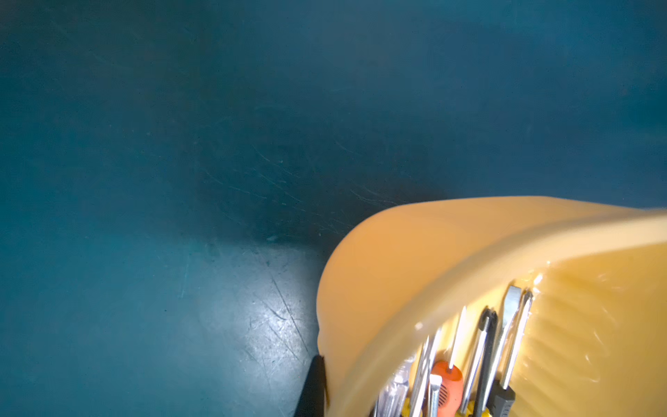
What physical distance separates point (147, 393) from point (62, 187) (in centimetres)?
11.8

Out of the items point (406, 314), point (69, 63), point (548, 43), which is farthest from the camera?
point (548, 43)

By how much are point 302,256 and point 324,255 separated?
0.044 feet

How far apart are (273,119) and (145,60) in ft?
0.200

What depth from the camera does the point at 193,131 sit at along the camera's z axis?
4.59 inches

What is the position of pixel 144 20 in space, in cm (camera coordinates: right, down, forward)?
(-8.5, -8.0, 10.5)

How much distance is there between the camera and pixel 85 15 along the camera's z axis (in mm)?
101

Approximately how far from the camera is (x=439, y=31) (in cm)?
12.7

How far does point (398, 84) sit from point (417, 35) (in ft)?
0.082

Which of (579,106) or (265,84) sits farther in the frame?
(579,106)

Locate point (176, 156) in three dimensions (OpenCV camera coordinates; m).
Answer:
(-0.079, -0.026, 0.117)

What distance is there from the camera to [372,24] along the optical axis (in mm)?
121

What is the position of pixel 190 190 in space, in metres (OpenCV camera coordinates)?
(-0.074, -0.010, 0.122)

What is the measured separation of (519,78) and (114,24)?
0.695ft

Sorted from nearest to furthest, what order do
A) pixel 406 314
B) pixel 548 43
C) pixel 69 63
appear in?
1. pixel 406 314
2. pixel 69 63
3. pixel 548 43

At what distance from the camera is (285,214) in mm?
132

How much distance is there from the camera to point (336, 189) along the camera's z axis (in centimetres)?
13.4

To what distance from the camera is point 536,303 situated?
0.451ft

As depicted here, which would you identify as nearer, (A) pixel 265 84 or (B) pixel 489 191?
(A) pixel 265 84

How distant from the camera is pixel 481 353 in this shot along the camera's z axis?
0.473 feet

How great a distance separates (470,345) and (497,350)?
1.7cm

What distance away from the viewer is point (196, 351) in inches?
5.49
